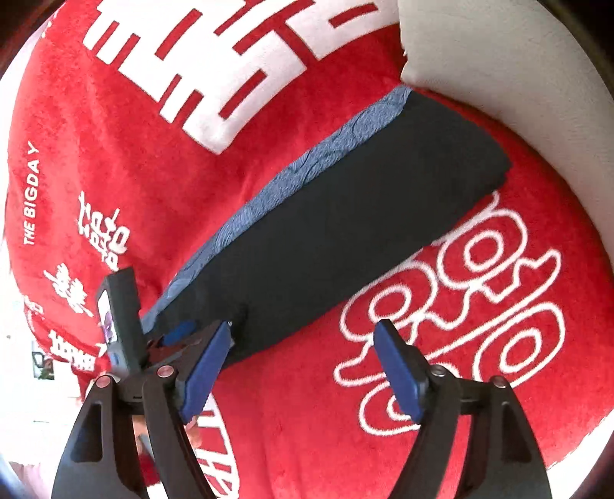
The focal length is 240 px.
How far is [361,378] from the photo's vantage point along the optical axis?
0.517 ft

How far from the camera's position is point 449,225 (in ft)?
0.479

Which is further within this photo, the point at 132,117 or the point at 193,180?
the point at 193,180

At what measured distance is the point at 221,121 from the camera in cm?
24.4

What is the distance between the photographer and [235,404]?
0.734ft

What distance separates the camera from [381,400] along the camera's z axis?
14.3 centimetres

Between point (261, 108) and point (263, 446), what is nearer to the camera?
point (263, 446)

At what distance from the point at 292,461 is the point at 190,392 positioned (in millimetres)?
184

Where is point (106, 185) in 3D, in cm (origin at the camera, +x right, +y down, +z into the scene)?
(-30.2, -11.5, 25.8)

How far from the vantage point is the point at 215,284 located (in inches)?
10.98

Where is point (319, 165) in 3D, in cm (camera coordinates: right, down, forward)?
(2.0, -9.2, 21.6)

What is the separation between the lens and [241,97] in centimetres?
22.7

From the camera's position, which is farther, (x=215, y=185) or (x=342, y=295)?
(x=215, y=185)

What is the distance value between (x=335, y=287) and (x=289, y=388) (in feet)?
0.336

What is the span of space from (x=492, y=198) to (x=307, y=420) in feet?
0.780

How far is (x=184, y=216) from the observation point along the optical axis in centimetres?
34.9

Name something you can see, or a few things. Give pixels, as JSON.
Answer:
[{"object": "beige ribbed cushion", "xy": [518, 69]}]

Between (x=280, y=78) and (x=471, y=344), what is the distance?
32.3 cm
